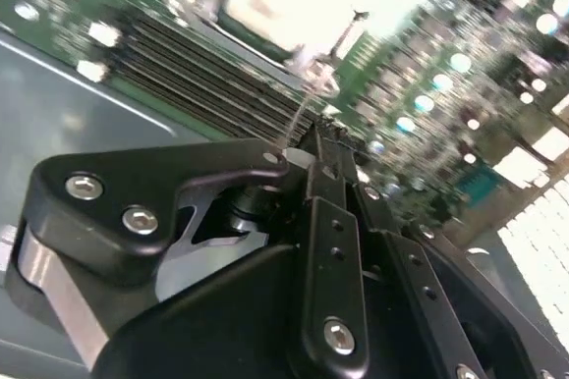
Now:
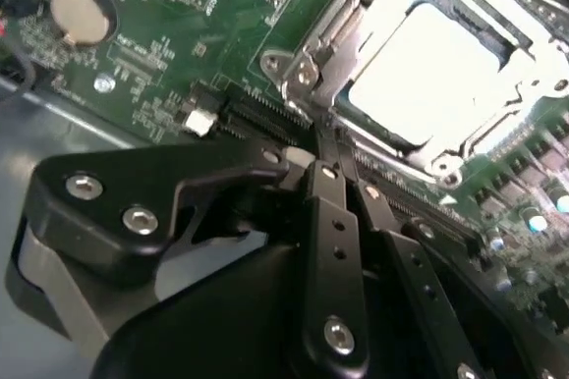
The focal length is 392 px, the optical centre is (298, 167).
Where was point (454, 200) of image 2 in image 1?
[337, 110]
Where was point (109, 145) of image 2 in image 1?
[34, 65]
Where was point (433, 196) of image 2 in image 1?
[319, 106]
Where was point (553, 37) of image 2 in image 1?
out of view
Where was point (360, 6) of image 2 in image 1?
out of view
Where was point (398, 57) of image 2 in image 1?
out of view
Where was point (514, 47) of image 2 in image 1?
out of view
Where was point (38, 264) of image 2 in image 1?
on the gripper
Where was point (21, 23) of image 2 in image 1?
out of view
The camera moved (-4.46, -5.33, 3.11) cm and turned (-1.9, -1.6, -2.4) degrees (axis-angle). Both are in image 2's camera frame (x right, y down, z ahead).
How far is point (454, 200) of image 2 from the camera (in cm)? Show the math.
Same point in image 1: (337, 110)
Lens distortion: small
With the camera's turn undone = (337, 110) rotated by (1.9, 1.6, 2.4) degrees = (351, 98)
Disparity in x = 351 - 454 = -103 px
Pixels from centre = 351 - 298 = 53 px
Depth = (focal length * move right - pixels from centre * move ahead) / disparity = (392 * (-4.46) - 53 * 3.11) / (-103) = (-1748.32 - 164.83) / (-103) = -1913.15 / (-103) = 18.6 cm
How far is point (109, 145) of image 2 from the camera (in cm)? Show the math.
Same point in image 1: (34, 65)
Lens distortion: small
With the camera's turn undone = (34, 65) rotated by (1.9, 1.6, 2.4) degrees = (52, 42)
Disparity in y = 42 - 145 = -103 px
Pixels from centre = 42 - 167 = -125 px
Depth = (focal length * move down - pixels from centre * move ahead) / disparity = (392 * (-5.33) - (-125) * 3.11) / (-103) = (-2089.36 - (-388.75)) / (-103) = -1700.61 / (-103) = 16.5 cm
